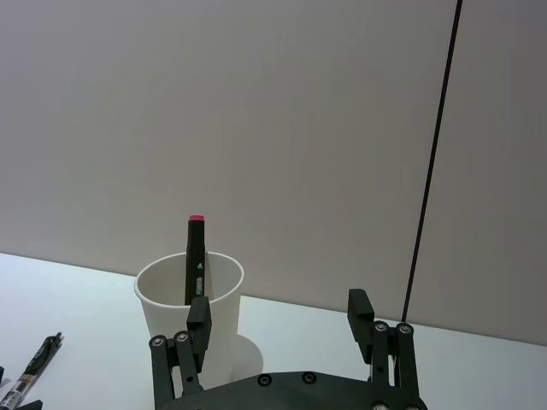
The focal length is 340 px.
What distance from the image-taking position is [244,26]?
1.084 ft

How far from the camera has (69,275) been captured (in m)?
0.49

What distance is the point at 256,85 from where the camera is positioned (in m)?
0.35

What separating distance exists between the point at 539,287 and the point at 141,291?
1.306ft

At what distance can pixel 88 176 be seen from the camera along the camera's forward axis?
0.46m

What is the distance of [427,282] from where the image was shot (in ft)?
1.26

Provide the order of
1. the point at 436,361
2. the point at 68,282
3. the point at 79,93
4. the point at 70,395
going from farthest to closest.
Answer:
the point at 68,282, the point at 79,93, the point at 436,361, the point at 70,395

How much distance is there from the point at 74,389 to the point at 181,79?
33.6 cm

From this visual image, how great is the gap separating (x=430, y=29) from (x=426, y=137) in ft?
0.31

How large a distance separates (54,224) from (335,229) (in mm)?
425

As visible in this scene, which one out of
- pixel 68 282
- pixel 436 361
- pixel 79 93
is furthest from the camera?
pixel 68 282

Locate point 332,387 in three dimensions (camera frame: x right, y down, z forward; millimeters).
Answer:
(18, 53, 97)

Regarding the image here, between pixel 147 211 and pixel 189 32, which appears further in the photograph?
pixel 147 211

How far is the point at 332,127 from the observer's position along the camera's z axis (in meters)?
0.35

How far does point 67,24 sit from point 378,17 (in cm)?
34.1

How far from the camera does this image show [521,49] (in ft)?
0.91

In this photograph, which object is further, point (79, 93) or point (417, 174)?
point (79, 93)

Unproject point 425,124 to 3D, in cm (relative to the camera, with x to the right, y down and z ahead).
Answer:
(14.7, -7.8, 32.0)

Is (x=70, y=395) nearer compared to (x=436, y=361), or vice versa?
(x=70, y=395)

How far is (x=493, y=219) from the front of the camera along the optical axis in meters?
0.34

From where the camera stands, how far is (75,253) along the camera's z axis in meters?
0.53

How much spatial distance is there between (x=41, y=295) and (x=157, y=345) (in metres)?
0.41

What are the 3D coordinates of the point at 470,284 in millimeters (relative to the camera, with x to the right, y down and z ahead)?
(222, 88, 372)
